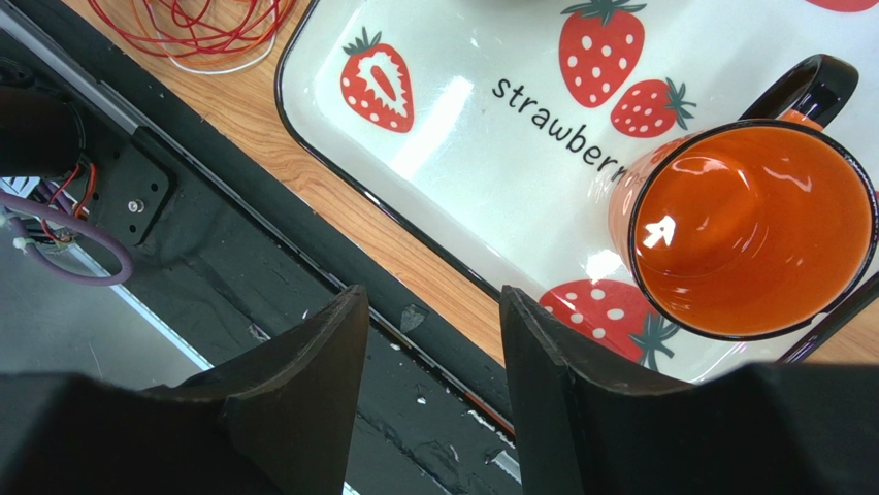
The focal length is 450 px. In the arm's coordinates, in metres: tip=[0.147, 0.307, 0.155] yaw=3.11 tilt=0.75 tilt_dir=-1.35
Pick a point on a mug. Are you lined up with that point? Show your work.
Mug: pixel (743, 217)
Going straight down, the gripper lands at: (485, 238)
Error right in the picture ≈ 0.143 m
Error up in the picture ≈ 0.017 m
Picture right, in the arm's axes = (cos(yaw), sin(yaw)) = (cos(3.11), sin(3.11)) = (-1.000, 0.032)
Picture up, in the arm's axes = (-sin(yaw), cos(yaw)) = (-0.032, -1.000)
Move = error right × picture right + error up × picture up = 0.143 × (-1.000, 0.032) + 0.017 × (-0.032, -1.000) = (-0.144, -0.012) m
Goal = tip + move = (0.147, 0.307) + (-0.144, -0.012) = (0.003, 0.295) m
Distance to move = √((-0.144)² + (-0.012)²) = 0.144 m
Lined up (within 0.02 m)? 0.144 ≥ 0.02, so no
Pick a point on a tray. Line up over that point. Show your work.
Tray: pixel (498, 83)
Going straight down, the gripper lands at: (485, 238)
Error right in the picture ≈ 0.007 m
Error up in the picture ≈ 0.096 m
Picture right, in the arm's axes = (cos(yaw), sin(yaw)) = (cos(3.11), sin(3.11)) = (-1.000, 0.032)
Picture up, in the arm's axes = (-sin(yaw), cos(yaw)) = (-0.032, -1.000)
Move = error right × picture right + error up × picture up = 0.007 × (-1.000, 0.032) + 0.096 × (-0.032, -1.000) = (-0.010, -0.096) m
Goal = tip + move = (0.147, 0.307) + (-0.010, -0.096) = (0.137, 0.211) m
Distance to move = √((-0.010)² + (-0.096)²) = 0.097 m
Lined up already (within 0.02 m)? 0.097 ≥ 0.02, so no
